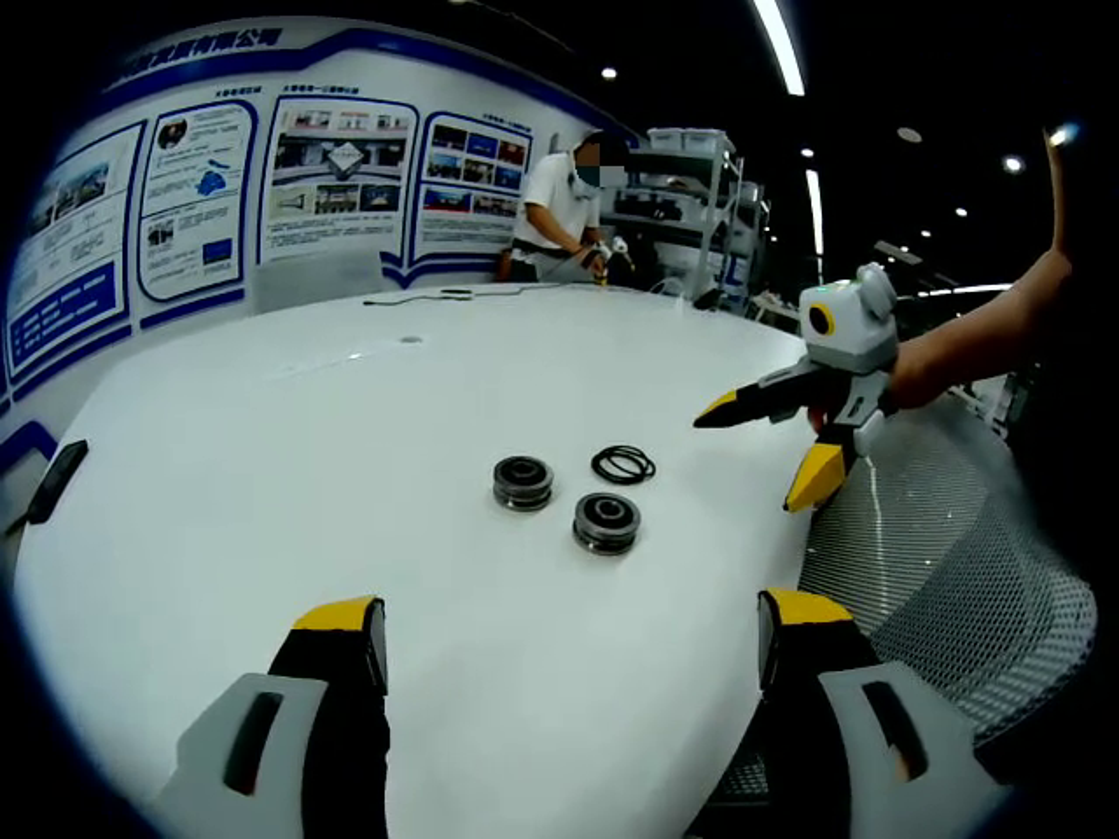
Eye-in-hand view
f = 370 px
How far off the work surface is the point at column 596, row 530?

approx. 0.7 in

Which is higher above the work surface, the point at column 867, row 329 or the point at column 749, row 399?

the point at column 867, row 329

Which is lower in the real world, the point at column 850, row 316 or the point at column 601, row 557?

the point at column 601, row 557

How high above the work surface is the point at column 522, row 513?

approx. 0.0 in

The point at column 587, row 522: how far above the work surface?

approx. 0.7 in

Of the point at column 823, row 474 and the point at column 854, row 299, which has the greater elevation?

the point at column 854, row 299

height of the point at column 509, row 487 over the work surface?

approx. 0.7 in

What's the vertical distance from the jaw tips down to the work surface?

approx. 2.4 in

